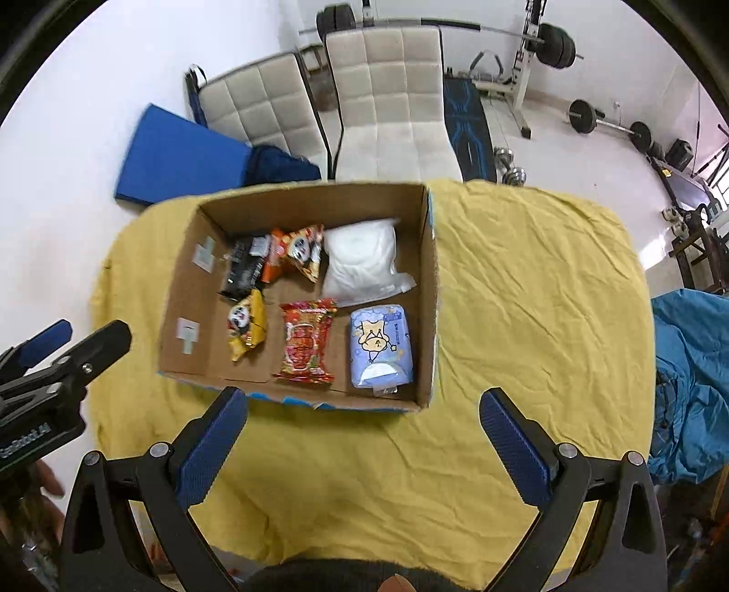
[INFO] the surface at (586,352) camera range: 0.307 meters
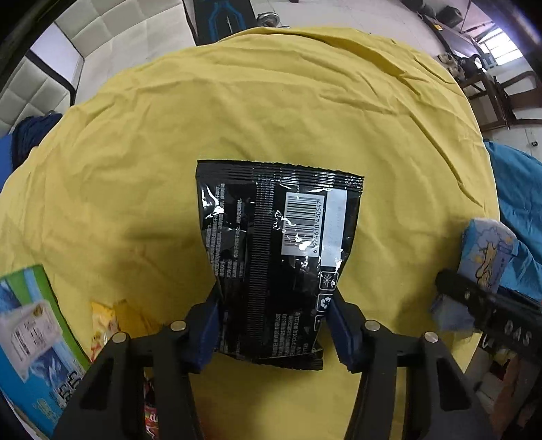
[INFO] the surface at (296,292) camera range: 0.090 meters
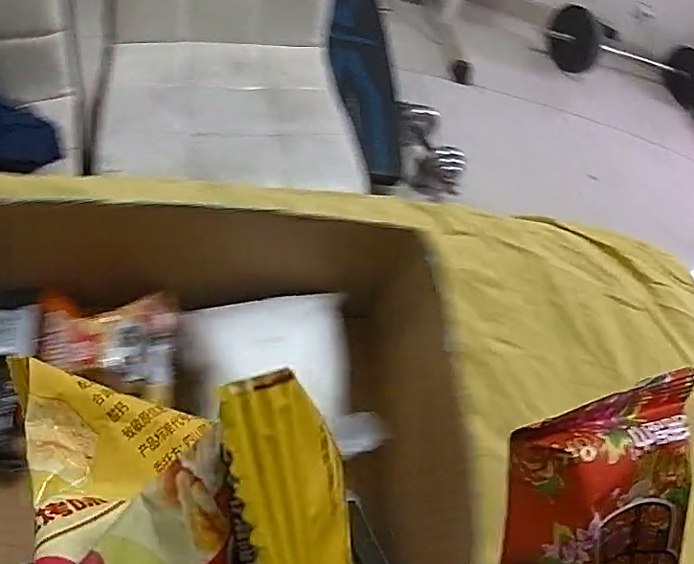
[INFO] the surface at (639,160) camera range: 2.037 meters
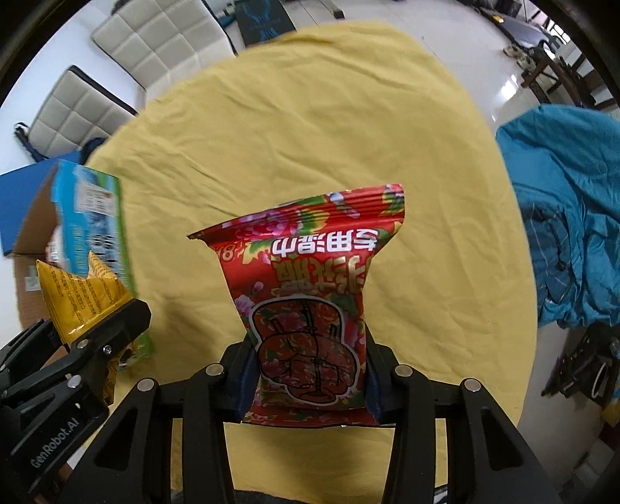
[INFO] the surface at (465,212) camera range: 0.159 meters
